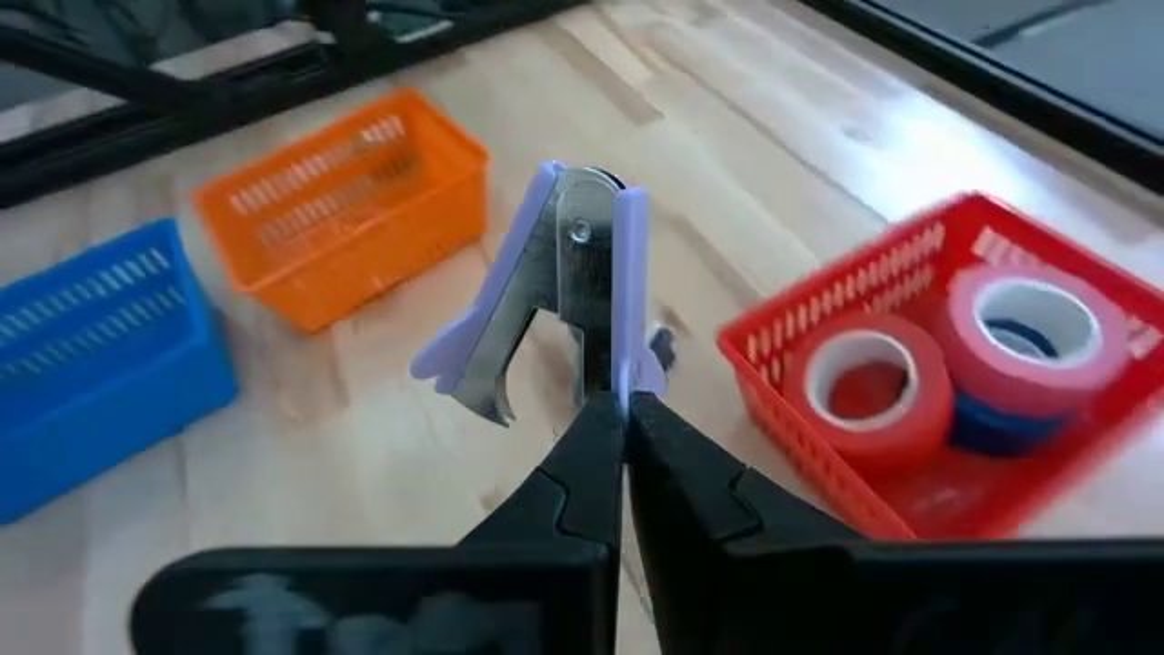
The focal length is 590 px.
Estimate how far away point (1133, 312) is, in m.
0.228
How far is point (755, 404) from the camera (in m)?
0.254
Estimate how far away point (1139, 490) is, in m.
0.234
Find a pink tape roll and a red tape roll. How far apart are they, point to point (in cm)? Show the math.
Pink tape roll: pixel (1032, 384), depth ≈ 21.6 cm
Red tape roll: pixel (892, 439), depth ≈ 22.4 cm
Offset across the image ≈ 5.2 cm
Depth offset = 22.4 − 21.6 = 0.8 cm
Straight-line distance = √(offset across the image² + depth offset²) = √(5.2² + 0.8²) = 5.3 cm
